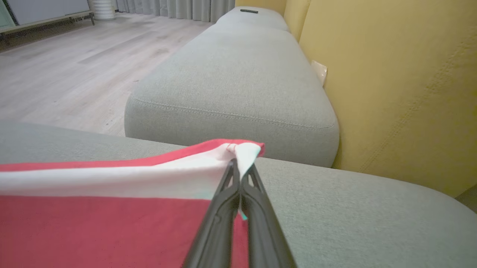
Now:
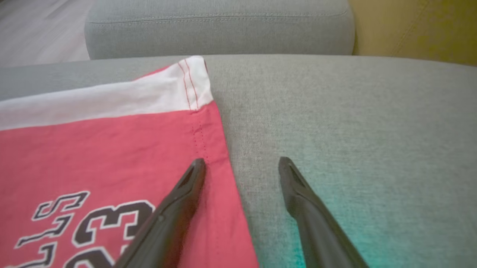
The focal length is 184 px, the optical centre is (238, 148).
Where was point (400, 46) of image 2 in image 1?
[373, 158]
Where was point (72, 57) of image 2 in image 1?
[97, 100]
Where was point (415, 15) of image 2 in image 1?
[384, 140]
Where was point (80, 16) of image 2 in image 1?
[113, 66]
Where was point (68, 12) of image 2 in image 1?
[102, 59]
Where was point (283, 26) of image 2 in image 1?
[285, 130]
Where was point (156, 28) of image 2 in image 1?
[188, 115]
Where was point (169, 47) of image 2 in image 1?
[194, 130]
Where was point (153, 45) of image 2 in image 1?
[182, 126]
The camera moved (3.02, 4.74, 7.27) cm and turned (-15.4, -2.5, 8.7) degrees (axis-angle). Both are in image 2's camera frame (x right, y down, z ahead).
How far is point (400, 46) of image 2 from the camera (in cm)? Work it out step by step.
Match in image 1: (373, 158)
Lens distortion: too large to triangulate
Depth by eye ≈ 30.5 cm
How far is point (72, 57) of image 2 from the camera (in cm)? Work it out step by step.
Match in image 1: (97, 100)
Lens distortion: too large to triangulate
Depth by eye ≈ 89.9 cm
